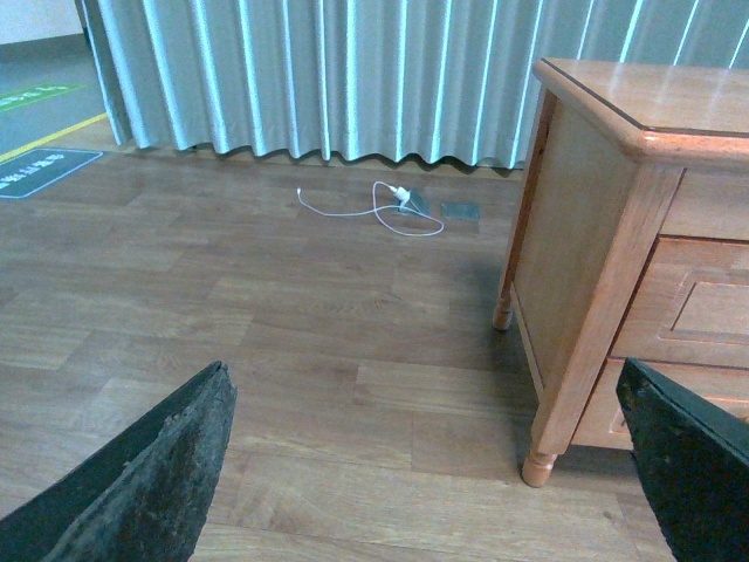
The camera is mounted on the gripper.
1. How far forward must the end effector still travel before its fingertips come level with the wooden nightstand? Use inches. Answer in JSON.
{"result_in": 13}
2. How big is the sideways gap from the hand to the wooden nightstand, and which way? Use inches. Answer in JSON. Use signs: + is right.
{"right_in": 9}
